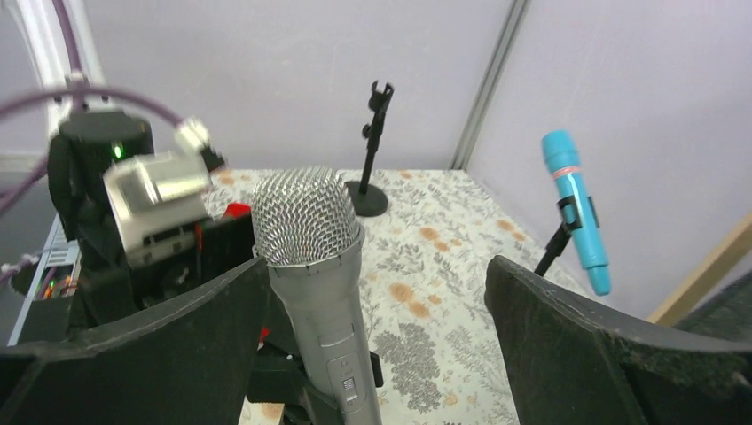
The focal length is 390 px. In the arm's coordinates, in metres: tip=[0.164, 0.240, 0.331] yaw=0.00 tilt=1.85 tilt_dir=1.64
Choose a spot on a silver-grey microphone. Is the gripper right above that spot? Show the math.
Silver-grey microphone: at (309, 230)
Spot straight below the gripper: (347, 375)
Error right in the picture ≈ -0.028 m
Error up in the picture ≈ 0.009 m
Picture right, in the arm's axes = (cos(yaw), sin(yaw)) = (cos(0.00), sin(0.00)) = (1.000, 0.000)
Picture up, in the arm's axes = (-sin(yaw), cos(yaw)) = (0.000, 1.000)
Move = error right · picture right + error up · picture up = -0.028 · (1.000, 0.000) + 0.009 · (0.000, 1.000) = (-0.028, 0.009) m
Target = tip + move = (0.164, 0.240) + (-0.028, 0.009) = (0.136, 0.249) m
Distance to move = √((-0.028)² + 0.009²) = 0.029 m
Lined up (within 0.02 m)? 0.029 ≥ 0.02, so no
